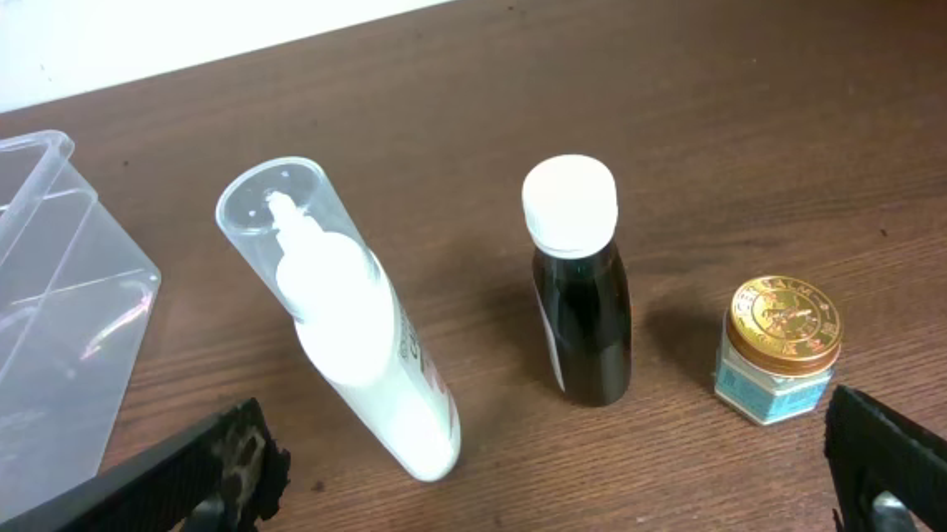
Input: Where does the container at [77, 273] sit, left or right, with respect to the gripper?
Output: left
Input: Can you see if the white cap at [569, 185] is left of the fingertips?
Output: nope
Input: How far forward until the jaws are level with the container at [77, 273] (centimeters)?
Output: 16
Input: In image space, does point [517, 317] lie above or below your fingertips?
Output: above
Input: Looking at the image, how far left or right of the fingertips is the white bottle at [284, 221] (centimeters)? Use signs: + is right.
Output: -6
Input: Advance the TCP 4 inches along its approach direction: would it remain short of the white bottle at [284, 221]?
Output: nope
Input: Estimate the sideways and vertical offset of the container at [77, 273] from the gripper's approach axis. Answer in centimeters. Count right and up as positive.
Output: (-23, -6)
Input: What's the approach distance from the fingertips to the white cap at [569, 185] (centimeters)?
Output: 9
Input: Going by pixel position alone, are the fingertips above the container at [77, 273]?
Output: nope
